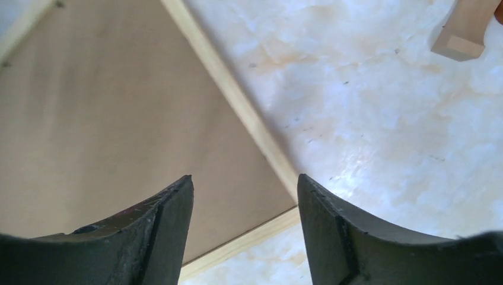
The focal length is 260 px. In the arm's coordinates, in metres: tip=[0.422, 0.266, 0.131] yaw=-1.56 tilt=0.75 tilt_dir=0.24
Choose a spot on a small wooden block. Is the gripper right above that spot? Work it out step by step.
Small wooden block: at (463, 30)
Going straight down, the gripper lands at: (269, 149)
Gap right in the picture ≈ 0.152 m
Gap up in the picture ≈ 0.101 m
Picture right, in the arm's axes = (cos(yaw), sin(yaw)) = (cos(-1.56), sin(-1.56)) = (0.011, -1.000)
Picture up, in the arm's axes = (-sin(yaw), cos(yaw)) = (1.000, 0.011)
Move = gap right · picture right + gap up · picture up = 0.152 · (0.011, -1.000) + 0.101 · (1.000, 0.011) = (0.103, -0.151) m
New position = tip + move = (0.422, 0.266) + (0.103, -0.151) = (0.525, 0.115) m
Length of the move = √(0.103² + (-0.151)²) = 0.183 m
Lined up (within 0.02 m)? 0.183 ≥ 0.02, so no
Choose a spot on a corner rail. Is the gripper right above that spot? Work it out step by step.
Corner rail: at (237, 107)
Going straight down, the gripper lands at: (269, 149)
Gap right in the picture ≈ -0.032 m
Gap up in the picture ≈ 0.040 m
Picture right, in the arm's axes = (cos(yaw), sin(yaw)) = (cos(-1.56), sin(-1.56)) = (0.011, -1.000)
Picture up, in the arm's axes = (-sin(yaw), cos(yaw)) = (1.000, 0.011)
Move = gap right · picture right + gap up · picture up = -0.032 · (0.011, -1.000) + 0.040 · (1.000, 0.011) = (0.040, 0.032) m
New position = tip + move = (0.422, 0.266) + (0.040, 0.032) = (0.462, 0.298) m
Length of the move = √(0.040² + 0.032²) = 0.051 m
Lined up (within 0.02 m)? 0.051 ≥ 0.02, so no
